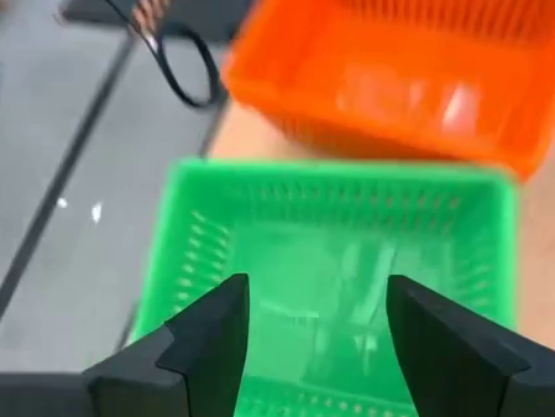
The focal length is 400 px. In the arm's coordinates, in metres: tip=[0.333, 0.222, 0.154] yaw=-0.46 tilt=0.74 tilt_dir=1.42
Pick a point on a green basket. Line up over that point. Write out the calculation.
Green basket: pixel (330, 267)
Where the gripper would land: (361, 334)
Offset right in the image ≈ -0.016 m
Offset up in the image ≈ 0.038 m
Image right, in the arm's axes = (cos(yaw), sin(yaw)) = (cos(-0.46), sin(-0.46)) = (0.896, -0.444)
Image up, in the arm's axes = (-sin(yaw), cos(yaw)) = (0.444, 0.896)
Move = offset right · image right + offset up · image up = -0.016 · (0.896, -0.444) + 0.038 · (0.444, 0.896) = (0.003, 0.041) m
Target = tip + move = (0.333, 0.222) + (0.003, 0.041) = (0.336, 0.263) m
Length of the move = √(0.003² + 0.041²) = 0.041 m
Lined up already (within 0.02 m)? 0.041 ≥ 0.02, so no
